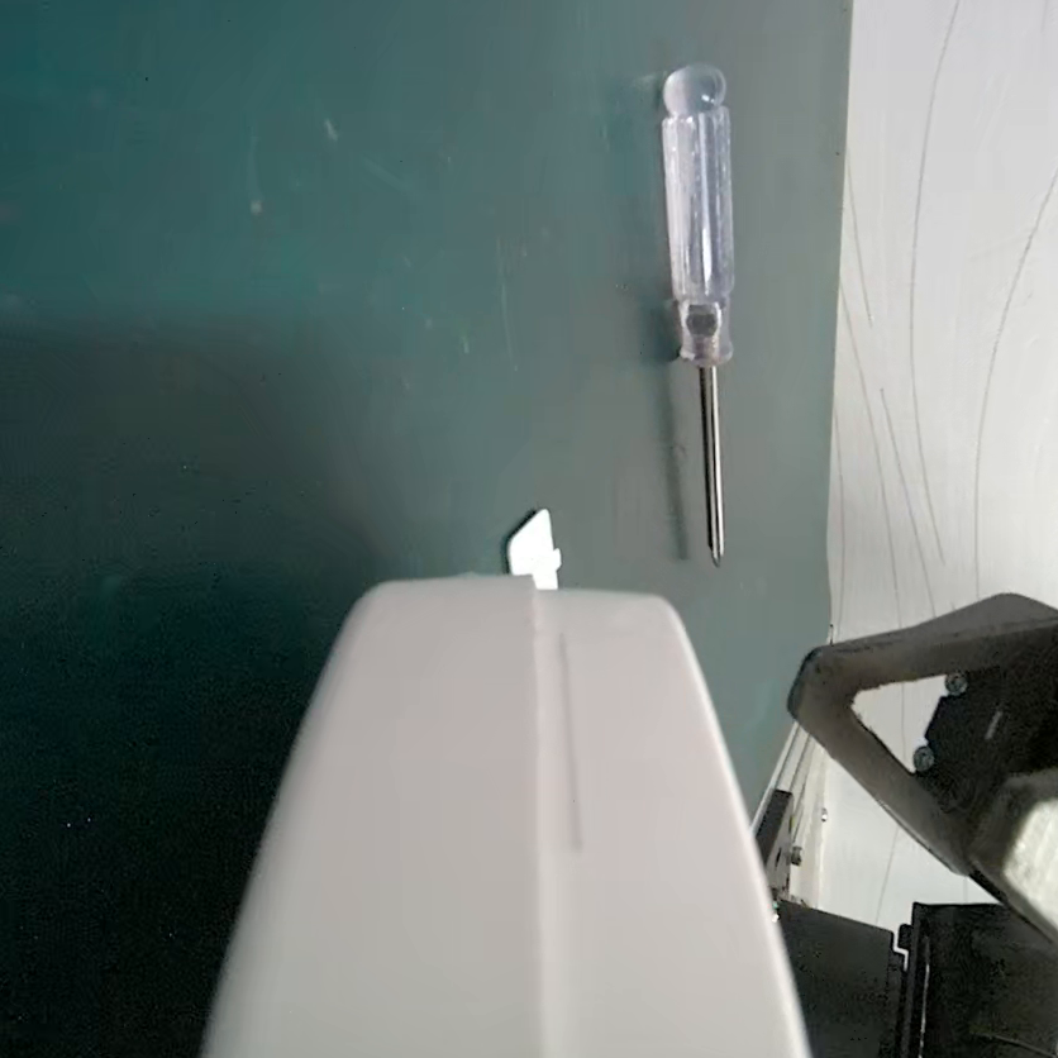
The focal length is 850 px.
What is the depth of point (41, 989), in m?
0.083
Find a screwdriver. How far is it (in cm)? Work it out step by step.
Location: (696, 85)
Opposite edges: (693, 65), (711, 557)
Span in pixels = √((711 - 693)² + (557 - 65)²) = 492 px
True span ≈ 14.1 cm
Depth = focal length · true span / span in pixels = 850 · 14.1 / 492 = 24.4 cm
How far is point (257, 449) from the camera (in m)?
0.102
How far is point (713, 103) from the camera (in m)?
0.223
